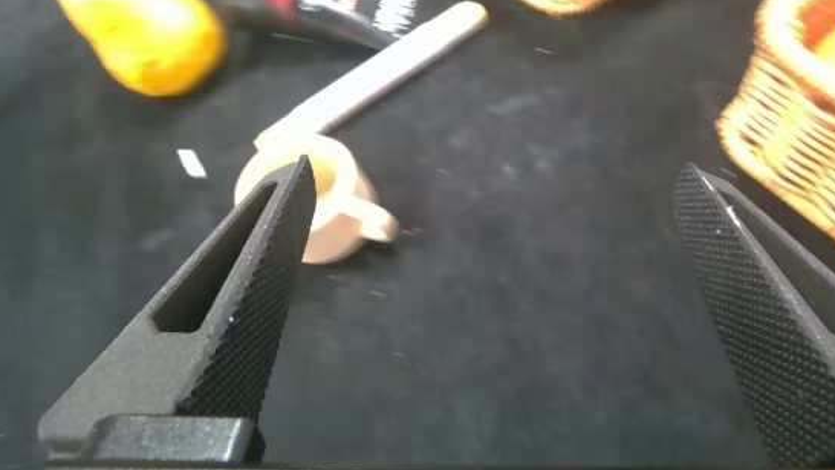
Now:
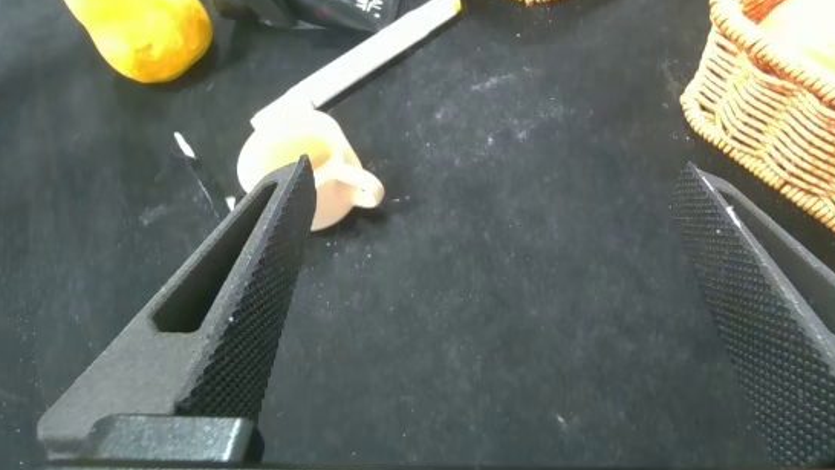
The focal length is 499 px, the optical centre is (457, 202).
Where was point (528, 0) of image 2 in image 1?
[554, 13]
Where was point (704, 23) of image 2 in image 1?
[747, 43]
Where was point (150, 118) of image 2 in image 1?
[157, 134]
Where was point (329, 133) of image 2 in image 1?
[338, 159]
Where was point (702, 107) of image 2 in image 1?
[746, 138]
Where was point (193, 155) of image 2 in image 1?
[197, 175]
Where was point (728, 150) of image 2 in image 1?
[773, 188]
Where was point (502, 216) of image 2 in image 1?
[520, 254]
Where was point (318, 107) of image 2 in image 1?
[329, 131]
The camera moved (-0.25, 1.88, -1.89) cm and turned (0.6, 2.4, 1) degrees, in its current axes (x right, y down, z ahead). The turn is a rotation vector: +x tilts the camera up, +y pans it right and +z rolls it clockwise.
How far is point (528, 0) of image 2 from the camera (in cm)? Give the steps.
In image 1: (554, 13)
Lens distortion: small
Corrected for the turn = (554, 13) rotated by (-0.6, -2.4, -1) degrees = (529, 19)
Disparity in y = 19 − 0 = 19 px
Pixels from centre = 19 − 202 = -183 px
Depth = (focal length × move down − pixels from centre × move ahead) ÷ disparity = (499 × 1.88 − (-183) × (-1.89)) ÷ 19 = (938.12 − 345.87) ÷ 19 = 592.25 ÷ 19 = 31.2 cm
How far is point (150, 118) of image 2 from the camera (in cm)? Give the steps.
In image 1: (157, 134)
Lens distortion: small
Corrected for the turn = (157, 134) rotated by (-0.6, -2.4, -1) degrees = (127, 143)
Disparity in y = 143 − 118 = 25 px
Pixels from centre = 143 − 202 = -59 px
Depth = (focal length × move down − pixels from centre × move ahead) ÷ disparity = (499 × 1.88 − (-59) × (-1.89)) ÷ 25 = (938.12 − 111.51) ÷ 25 = 826.61 ÷ 25 = 33.1 cm
